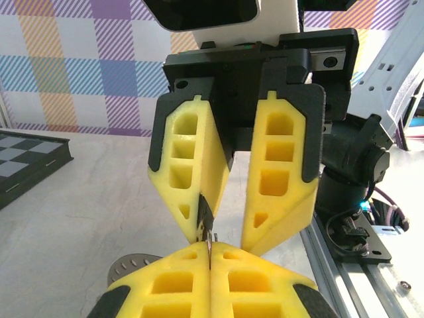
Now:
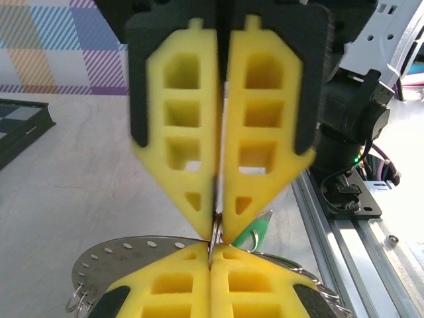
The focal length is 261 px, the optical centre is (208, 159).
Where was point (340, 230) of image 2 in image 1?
[349, 274]
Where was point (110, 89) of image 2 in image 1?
[127, 130]
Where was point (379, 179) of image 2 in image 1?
[388, 224]
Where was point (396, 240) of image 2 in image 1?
[408, 286]
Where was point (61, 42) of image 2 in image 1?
[87, 88]
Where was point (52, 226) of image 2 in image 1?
[59, 253]
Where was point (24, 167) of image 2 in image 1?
[39, 197]
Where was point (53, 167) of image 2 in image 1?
[67, 198]
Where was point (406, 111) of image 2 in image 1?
[412, 161]
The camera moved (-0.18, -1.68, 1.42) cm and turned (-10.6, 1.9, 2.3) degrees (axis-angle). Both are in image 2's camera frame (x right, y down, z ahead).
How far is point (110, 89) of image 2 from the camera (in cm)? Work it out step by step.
In image 1: (127, 130)
Lens distortion: small
With the camera's turn undone = (127, 130) rotated by (10.6, -1.9, -2.3) degrees = (112, 83)
Disparity in y = 83 - 89 = -6 px, too small to triangulate
Depth by eye ≈ 66.5 cm
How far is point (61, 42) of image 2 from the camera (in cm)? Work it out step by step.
In image 1: (87, 88)
Lens distortion: small
With the camera's turn undone = (87, 88) rotated by (10.6, -1.9, -2.3) degrees = (63, 37)
Disparity in y = 37 - 42 = -5 px, too small to triangulate
Depth by eye ≈ 59.7 cm
